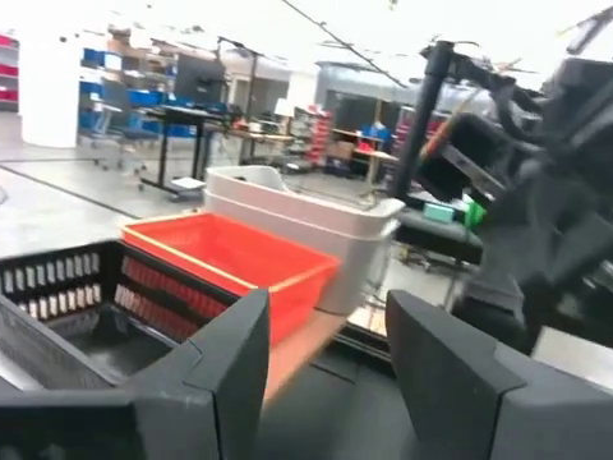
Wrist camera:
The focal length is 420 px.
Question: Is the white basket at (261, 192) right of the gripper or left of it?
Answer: Left.

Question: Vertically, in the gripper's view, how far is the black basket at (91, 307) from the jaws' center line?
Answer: 4.2 inches down.

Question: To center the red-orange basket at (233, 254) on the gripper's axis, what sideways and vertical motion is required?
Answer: 2.8 inches to the left / 4.1 inches down.

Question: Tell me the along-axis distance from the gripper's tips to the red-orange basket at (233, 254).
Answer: ~11.2 inches.

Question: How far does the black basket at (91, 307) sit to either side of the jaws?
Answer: 6.6 inches to the left.

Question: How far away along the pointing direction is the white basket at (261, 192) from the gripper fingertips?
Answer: ~11.3 inches.

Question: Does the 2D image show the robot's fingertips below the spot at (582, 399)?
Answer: No.

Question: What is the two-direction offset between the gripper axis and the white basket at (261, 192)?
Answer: 1.6 inches to the left / 1.7 inches down.

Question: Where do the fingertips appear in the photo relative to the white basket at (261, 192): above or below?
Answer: Below.

